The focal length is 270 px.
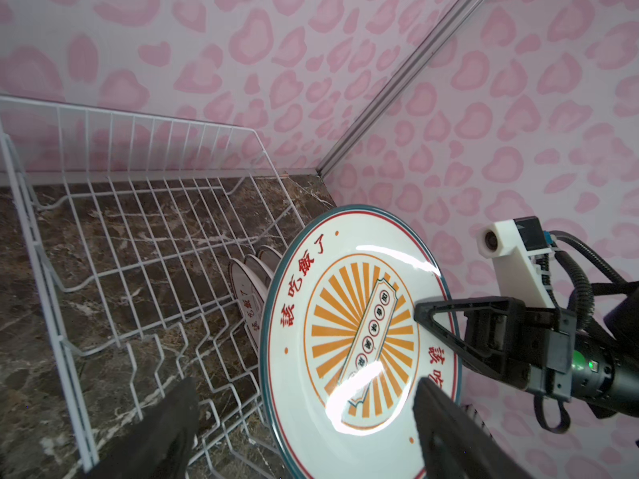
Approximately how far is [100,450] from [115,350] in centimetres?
9.2

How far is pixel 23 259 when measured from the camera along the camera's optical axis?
0.289 m

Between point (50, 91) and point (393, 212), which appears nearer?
point (50, 91)

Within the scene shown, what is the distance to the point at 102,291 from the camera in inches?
12.50

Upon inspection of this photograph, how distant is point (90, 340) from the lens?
0.964 feet

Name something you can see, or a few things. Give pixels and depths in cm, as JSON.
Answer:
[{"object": "sunburst plate", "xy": [363, 375], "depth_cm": 21.1}]

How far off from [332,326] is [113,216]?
0.366 metres

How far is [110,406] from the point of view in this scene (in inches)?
10.98

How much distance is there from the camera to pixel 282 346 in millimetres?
168

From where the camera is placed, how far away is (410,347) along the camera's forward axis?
24.9cm

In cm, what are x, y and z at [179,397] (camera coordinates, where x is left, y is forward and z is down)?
(4.3, 7.9, 4.5)

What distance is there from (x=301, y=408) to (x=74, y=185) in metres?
0.423

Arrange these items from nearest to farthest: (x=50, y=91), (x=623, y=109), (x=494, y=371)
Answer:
(x=494, y=371), (x=50, y=91), (x=623, y=109)

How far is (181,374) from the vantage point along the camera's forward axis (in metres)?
0.328

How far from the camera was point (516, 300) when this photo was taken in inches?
9.67

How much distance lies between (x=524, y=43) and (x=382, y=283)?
1.970 feet

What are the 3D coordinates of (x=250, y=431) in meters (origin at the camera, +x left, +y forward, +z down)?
(0.094, 0.357, 0.242)

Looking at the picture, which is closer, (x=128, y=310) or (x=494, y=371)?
(x=494, y=371)
